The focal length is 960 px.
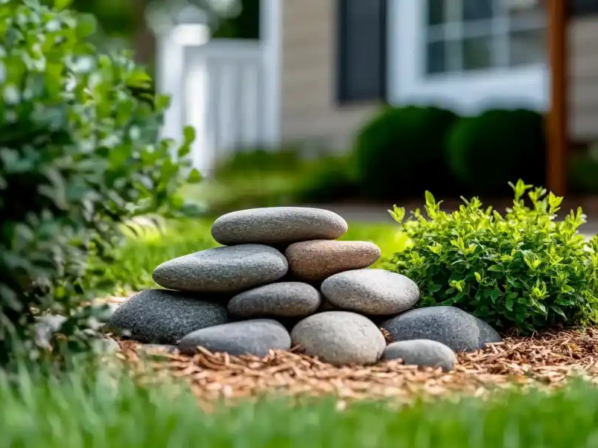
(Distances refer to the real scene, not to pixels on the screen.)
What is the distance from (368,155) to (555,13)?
2.63 metres

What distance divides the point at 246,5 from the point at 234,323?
24.7 m

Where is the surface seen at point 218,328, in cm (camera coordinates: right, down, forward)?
(-29, 37, 340)

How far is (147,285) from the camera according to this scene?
502 centimetres

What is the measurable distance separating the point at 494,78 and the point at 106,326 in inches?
316

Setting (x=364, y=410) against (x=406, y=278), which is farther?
(x=406, y=278)

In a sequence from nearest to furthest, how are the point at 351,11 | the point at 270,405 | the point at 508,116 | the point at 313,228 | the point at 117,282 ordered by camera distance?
the point at 270,405 → the point at 313,228 → the point at 117,282 → the point at 508,116 → the point at 351,11

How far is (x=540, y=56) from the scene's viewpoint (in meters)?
10.7

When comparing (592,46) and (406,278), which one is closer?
(406,278)

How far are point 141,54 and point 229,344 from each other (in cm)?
1901

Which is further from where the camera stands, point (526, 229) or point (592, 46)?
point (592, 46)

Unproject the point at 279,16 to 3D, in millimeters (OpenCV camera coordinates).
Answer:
(-275, -2955, 13562)

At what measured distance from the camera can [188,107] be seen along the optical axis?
1326 centimetres

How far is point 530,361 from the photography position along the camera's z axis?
11.6 ft

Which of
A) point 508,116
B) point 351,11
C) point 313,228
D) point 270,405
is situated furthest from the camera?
point 351,11

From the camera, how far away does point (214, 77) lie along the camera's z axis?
13.4 m

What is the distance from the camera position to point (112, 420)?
238 cm

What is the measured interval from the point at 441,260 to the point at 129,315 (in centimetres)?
130

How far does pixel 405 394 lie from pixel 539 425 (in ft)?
1.89

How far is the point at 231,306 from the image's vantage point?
11.8 ft

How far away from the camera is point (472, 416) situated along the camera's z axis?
2.46m

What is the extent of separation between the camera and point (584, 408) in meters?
2.58

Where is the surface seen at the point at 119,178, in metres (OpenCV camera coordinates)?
(-0.56, -0.14, 3.00)
